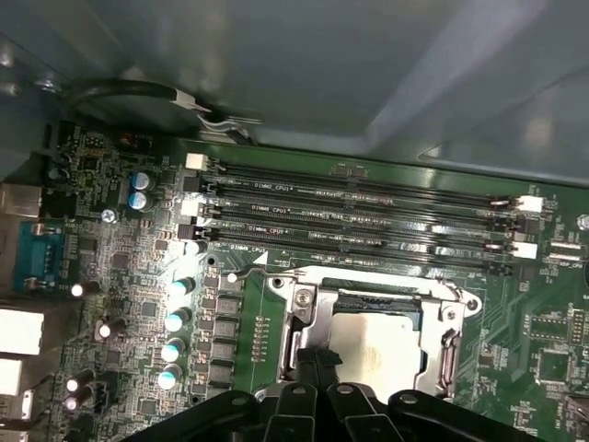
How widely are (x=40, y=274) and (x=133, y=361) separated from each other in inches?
2.28

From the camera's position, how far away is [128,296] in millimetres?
171

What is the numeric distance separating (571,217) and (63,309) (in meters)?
0.24

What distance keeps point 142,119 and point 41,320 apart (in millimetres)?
90

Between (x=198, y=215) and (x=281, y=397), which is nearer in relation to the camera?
(x=281, y=397)

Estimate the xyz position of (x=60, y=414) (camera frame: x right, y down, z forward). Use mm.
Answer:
(-109, 89, 169)

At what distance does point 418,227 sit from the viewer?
17.4 cm

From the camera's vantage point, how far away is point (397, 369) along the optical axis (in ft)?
0.55

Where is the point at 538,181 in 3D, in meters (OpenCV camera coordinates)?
(0.122, -0.021, 0.178)

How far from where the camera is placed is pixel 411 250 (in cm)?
17.4

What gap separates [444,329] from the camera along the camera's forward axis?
17.0cm

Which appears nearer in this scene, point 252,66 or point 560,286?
point 252,66

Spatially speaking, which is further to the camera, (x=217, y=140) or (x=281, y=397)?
(x=217, y=140)

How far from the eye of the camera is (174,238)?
17.2 centimetres

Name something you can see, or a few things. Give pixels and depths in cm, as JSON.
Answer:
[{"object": "cpu", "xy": [375, 346], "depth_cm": 16.7}]

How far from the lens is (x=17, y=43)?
0.312ft

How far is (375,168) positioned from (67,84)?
0.13 metres

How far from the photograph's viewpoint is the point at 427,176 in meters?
0.17
